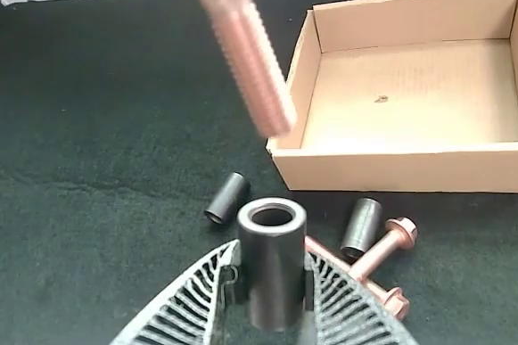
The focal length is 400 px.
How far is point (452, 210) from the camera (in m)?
0.257
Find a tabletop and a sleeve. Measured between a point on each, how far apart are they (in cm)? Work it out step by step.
Tabletop: pixel (108, 160), depth ≈ 38.4 cm
Sleeve: pixel (272, 270), depth ≈ 11.5 cm
Difference across the image ≈ 16.8 cm
Depth difference = 38.4 − 11.5 = 26.9 cm
Straight-line distance = √(difference across the image² + depth difference²) = √(16.8² + 26.9²) = 31.7 cm
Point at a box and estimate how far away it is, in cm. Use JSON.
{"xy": [410, 170], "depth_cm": 25.5}
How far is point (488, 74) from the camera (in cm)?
30.8
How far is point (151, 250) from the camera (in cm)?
30.7
